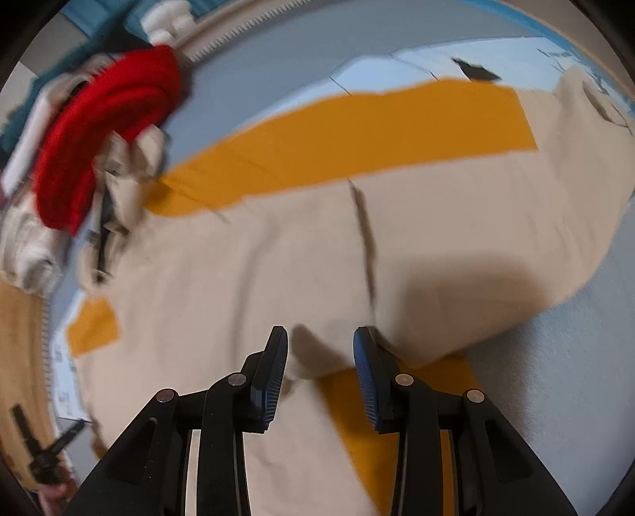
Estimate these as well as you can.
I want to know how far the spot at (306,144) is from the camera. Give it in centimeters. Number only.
20.7
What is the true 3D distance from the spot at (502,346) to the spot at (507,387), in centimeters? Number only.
2.7
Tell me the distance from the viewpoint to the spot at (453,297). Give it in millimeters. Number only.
133
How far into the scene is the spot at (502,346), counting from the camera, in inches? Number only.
4.6
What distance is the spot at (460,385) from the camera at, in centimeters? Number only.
11.7
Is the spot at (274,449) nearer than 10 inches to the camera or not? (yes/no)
yes
